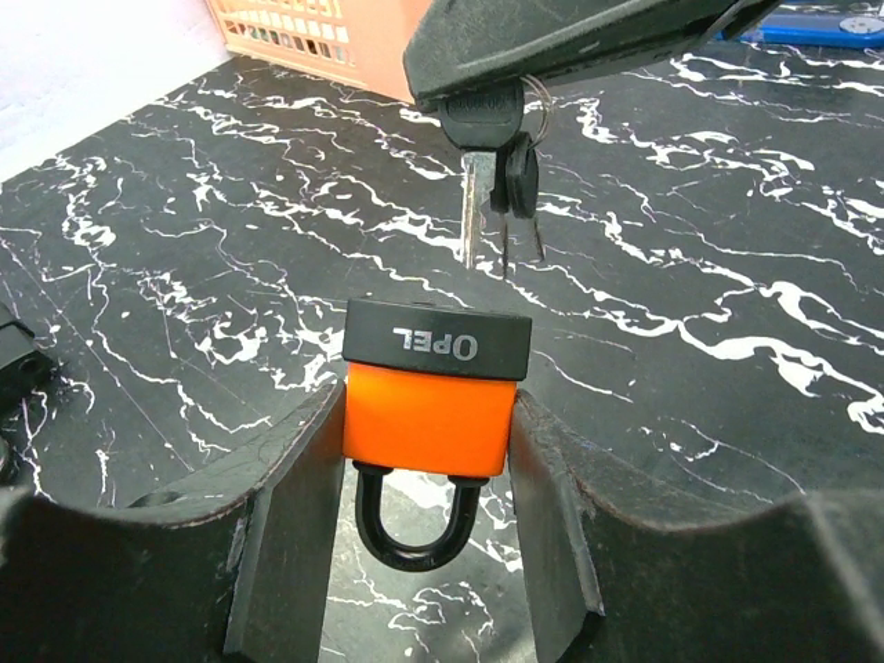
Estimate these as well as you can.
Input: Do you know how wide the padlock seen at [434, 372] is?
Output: 4.0 cm
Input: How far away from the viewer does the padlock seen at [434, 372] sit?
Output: 12.7 cm
